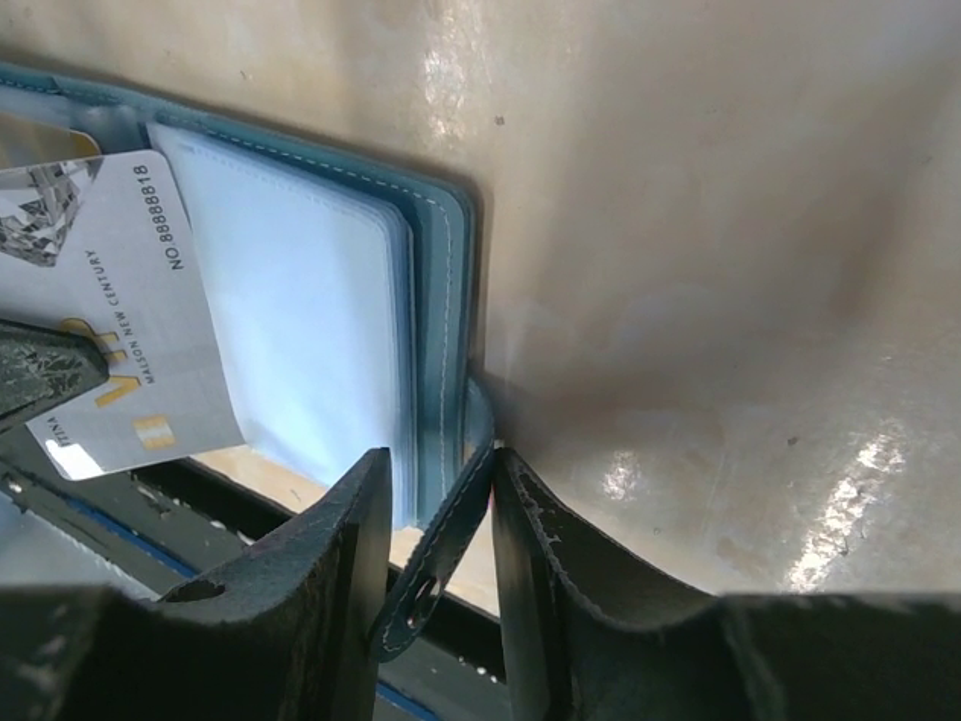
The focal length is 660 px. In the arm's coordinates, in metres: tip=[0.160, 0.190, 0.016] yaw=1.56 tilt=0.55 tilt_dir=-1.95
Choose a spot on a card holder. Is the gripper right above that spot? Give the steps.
Card holder: at (111, 110)
Where the gripper would land: (445, 455)
Error right in the image ~ -0.081 m
Error up in the image ~ 0.065 m
Image right, in the arm's axes = (cos(yaw), sin(yaw)) = (cos(1.56), sin(1.56)) = (0.011, 1.000)
Image up, in the arm's axes = (-sin(yaw), cos(yaw)) = (-1.000, 0.011)
Move = error right * image right + error up * image up = -0.081 * (0.011, 1.000) + 0.065 * (-1.000, 0.011) = (-0.066, -0.080) m
New position = tip + move = (0.160, 0.190) + (-0.066, -0.080) = (0.094, 0.110) m
Distance to move = sqrt((-0.066)**2 + (-0.080)**2) = 0.104 m
Lined up (within 0.02 m)? 0.104 >= 0.02, so no
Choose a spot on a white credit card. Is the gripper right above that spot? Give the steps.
White credit card: at (49, 244)
Where the gripper would land: (445, 455)
Error right in the image ~ -0.083 m
Error up in the image ~ 0.043 m
Image right, in the arm's axes = (cos(yaw), sin(yaw)) = (cos(1.56), sin(1.56)) = (0.011, 1.000)
Image up, in the arm's axes = (-sin(yaw), cos(yaw)) = (-1.000, 0.011)
Move = error right * image right + error up * image up = -0.083 * (0.011, 1.000) + 0.043 * (-1.000, 0.011) = (-0.044, -0.083) m
New position = tip + move = (0.160, 0.190) + (-0.044, -0.083) = (0.116, 0.107) m
Distance to move = sqrt((-0.044)**2 + (-0.083)**2) = 0.094 m
Lined up (within 0.02 m)? 0.094 >= 0.02, so no
